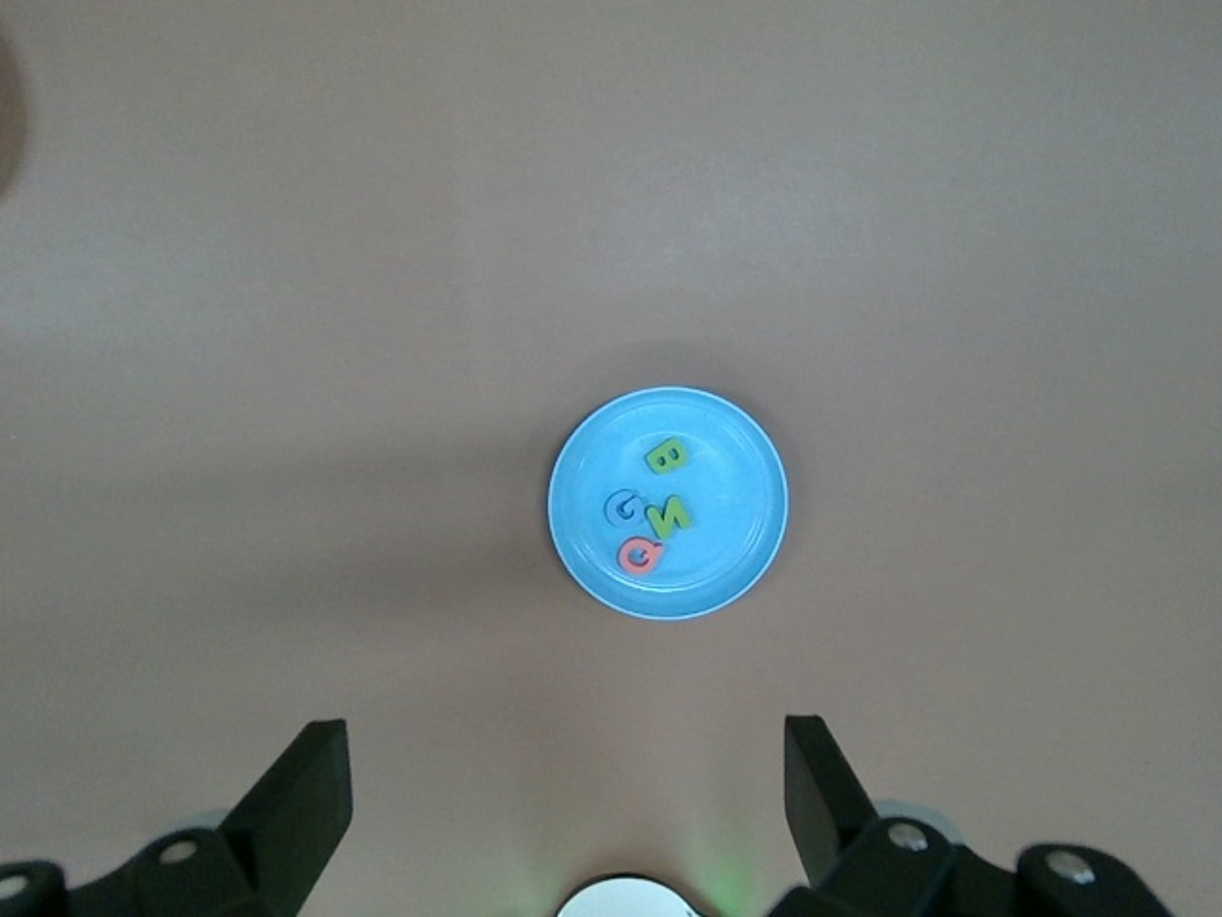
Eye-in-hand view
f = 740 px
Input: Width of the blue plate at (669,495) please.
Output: Best guess: 196 mm.
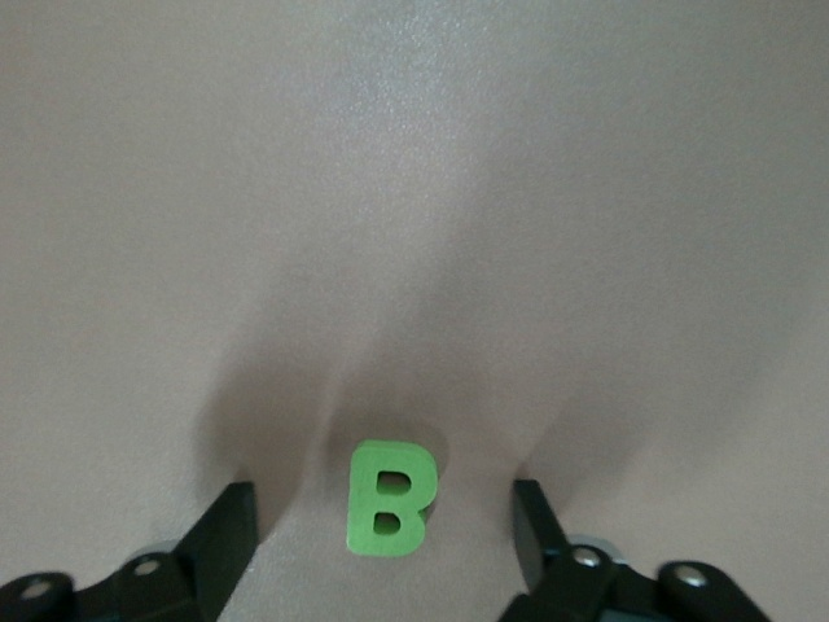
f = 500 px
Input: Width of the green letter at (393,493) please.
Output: Best guess: 23 mm.
